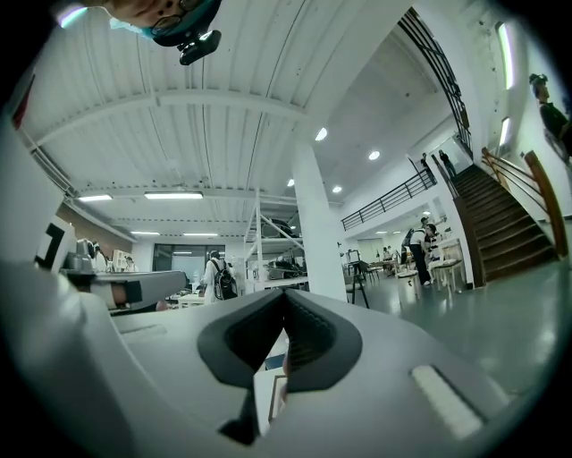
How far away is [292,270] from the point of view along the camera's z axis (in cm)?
170.4

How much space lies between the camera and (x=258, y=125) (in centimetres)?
157.5

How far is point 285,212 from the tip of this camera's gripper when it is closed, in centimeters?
170.9

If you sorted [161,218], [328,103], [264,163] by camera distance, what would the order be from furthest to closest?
1. [161,218]
2. [264,163]
3. [328,103]

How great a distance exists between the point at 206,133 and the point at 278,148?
108.6 centimetres

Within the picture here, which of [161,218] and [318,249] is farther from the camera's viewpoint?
[161,218]

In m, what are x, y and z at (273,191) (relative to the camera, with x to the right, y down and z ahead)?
(-0.300, -0.724, 2.924)

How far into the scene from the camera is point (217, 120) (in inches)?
54.41

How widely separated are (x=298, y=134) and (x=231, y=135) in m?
0.943

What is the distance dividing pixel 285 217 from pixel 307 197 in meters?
0.686

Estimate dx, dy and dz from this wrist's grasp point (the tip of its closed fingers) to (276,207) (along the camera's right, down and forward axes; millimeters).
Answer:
(-115, -268, 1523)

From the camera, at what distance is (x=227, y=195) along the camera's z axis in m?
2.764

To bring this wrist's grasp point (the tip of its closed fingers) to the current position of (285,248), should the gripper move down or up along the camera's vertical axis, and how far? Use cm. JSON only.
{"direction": "down", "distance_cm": 27.1}

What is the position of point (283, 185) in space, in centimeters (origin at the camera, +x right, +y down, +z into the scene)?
(-5.5, -75.3, 254.5)

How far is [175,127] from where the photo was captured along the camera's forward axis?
1.280 m

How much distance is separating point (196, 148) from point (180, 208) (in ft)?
7.623

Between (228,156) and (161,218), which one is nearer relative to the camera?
(228,156)

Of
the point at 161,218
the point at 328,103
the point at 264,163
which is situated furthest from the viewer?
the point at 161,218

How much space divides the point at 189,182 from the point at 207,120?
147.3 cm

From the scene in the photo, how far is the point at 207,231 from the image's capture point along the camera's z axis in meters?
4.937

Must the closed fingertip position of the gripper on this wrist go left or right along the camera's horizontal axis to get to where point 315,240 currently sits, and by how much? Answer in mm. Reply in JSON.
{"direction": "right", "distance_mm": 266}

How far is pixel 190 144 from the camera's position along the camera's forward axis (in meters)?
1.604

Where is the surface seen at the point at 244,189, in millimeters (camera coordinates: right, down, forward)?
(-938, -791, 2886)

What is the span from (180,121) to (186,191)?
1241 mm

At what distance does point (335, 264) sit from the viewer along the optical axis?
1.149 meters

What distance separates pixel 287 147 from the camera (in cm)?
193.2

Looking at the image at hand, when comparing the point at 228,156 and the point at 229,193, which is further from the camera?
the point at 229,193
